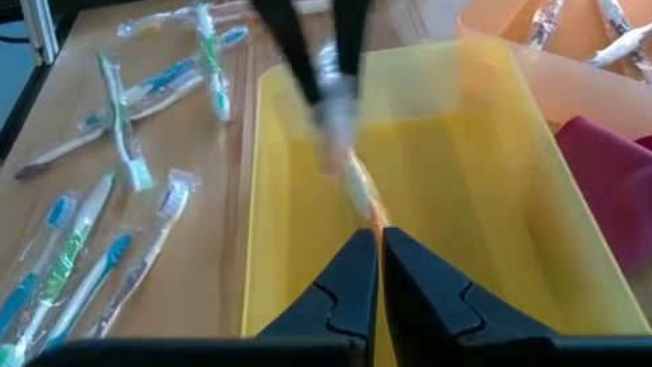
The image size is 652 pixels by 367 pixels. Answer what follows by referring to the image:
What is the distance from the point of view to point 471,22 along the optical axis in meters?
0.35

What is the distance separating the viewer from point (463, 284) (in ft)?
0.24

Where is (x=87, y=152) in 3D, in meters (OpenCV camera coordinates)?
(-0.215, -0.029, 0.397)

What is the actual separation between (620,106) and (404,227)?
16.9cm

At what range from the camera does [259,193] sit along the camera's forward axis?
0.901ft

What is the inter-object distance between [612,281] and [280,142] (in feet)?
0.79

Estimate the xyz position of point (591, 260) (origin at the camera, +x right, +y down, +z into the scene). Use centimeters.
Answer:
(13.8, 4.0, 21.9)

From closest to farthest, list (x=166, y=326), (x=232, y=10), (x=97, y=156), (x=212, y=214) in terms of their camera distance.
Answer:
(x=166, y=326) → (x=212, y=214) → (x=97, y=156) → (x=232, y=10)

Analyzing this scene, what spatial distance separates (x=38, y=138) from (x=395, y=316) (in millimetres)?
443

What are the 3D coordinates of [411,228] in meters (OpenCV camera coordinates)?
(0.061, 0.031, 0.304)

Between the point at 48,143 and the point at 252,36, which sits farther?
the point at 252,36

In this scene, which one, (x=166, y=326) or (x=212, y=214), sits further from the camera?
(x=212, y=214)

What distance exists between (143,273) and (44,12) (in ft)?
1.22

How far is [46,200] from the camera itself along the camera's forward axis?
369 mm

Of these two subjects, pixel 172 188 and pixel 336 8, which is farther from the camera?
pixel 172 188

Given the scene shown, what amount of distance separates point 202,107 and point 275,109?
10.4 centimetres

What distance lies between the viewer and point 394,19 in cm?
45.3

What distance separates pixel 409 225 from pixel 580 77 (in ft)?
0.52

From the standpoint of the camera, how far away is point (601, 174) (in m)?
0.26

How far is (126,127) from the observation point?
0.40 m

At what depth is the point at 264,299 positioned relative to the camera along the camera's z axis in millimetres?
261

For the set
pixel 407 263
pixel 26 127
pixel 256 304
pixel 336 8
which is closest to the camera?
pixel 407 263

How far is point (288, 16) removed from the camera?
0.16 metres
